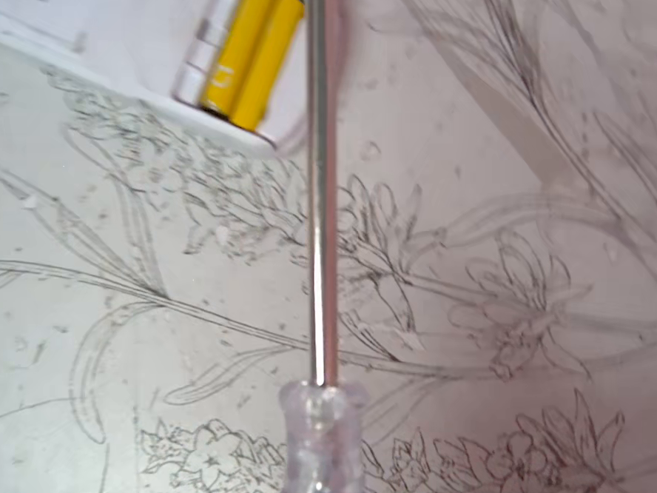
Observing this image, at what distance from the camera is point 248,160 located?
179 millimetres

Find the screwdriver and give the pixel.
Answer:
(320, 144)

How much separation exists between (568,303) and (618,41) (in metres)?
0.09

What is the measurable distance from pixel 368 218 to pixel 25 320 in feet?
0.41

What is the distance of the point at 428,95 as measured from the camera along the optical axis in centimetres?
18.1

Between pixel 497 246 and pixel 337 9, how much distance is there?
0.315 feet

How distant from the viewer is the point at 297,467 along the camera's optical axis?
82mm

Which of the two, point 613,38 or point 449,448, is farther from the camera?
point 613,38

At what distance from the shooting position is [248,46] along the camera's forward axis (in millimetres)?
170

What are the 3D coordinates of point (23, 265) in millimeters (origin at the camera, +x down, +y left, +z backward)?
(7, 108, -176)

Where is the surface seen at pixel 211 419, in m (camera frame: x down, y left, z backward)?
(0.055, 0.040, -0.165)

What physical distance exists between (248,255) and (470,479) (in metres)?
0.10

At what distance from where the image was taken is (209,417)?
165 mm

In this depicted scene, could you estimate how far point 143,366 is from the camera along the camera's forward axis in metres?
0.17

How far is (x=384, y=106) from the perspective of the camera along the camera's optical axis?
7.13 inches

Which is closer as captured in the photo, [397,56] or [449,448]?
[449,448]

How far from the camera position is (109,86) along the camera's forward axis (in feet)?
0.56
